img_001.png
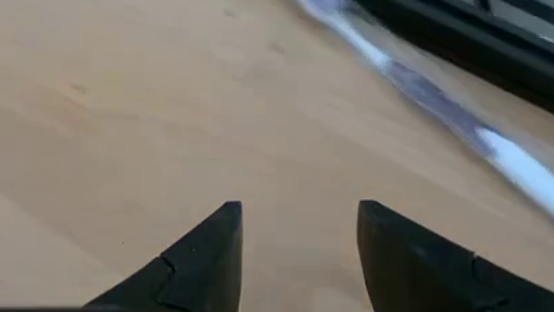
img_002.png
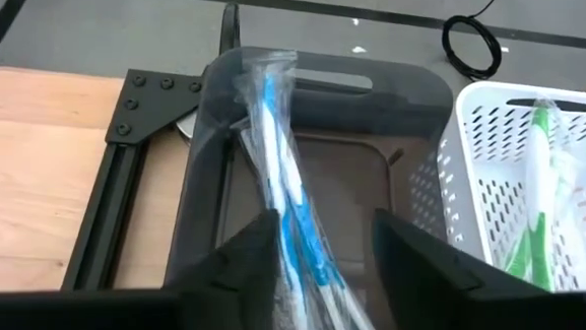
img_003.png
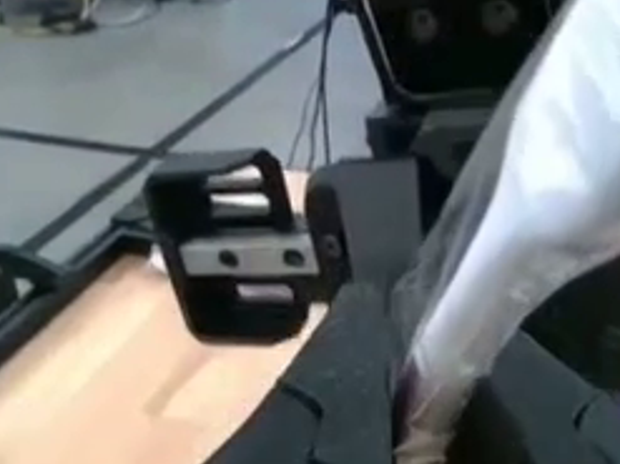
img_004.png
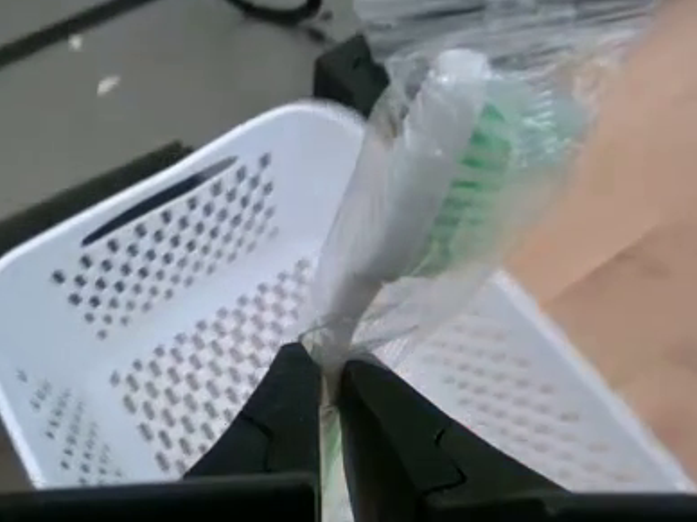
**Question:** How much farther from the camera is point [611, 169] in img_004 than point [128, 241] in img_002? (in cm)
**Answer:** 10.8 cm

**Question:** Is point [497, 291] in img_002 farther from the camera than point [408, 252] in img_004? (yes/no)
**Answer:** no

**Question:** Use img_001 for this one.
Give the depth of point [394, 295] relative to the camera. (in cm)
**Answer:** 8.6 cm

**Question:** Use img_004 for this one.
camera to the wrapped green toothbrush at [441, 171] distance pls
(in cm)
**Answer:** 10.1 cm

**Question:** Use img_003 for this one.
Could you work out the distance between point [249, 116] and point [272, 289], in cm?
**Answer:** 294.8 cm

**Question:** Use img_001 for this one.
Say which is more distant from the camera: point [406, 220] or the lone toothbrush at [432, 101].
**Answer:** the lone toothbrush at [432, 101]

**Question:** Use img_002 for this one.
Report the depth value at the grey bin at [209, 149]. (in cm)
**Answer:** 20.2 cm

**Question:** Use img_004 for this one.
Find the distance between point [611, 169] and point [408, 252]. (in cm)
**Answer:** 25.1 cm

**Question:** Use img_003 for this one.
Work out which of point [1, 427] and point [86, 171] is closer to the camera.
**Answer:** point [1, 427]

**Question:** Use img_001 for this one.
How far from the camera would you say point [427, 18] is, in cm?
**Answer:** 20.5 cm

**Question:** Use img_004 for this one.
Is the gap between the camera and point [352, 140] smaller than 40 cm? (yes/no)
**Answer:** yes

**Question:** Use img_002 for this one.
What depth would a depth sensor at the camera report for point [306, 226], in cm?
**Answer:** 16.7 cm

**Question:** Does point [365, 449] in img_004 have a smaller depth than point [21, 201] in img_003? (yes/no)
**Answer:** yes

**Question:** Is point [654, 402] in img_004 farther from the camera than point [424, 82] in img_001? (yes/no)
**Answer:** yes

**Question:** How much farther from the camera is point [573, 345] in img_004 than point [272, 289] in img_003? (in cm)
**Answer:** 4.9 cm

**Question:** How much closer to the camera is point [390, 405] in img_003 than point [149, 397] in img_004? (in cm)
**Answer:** 16.6 cm

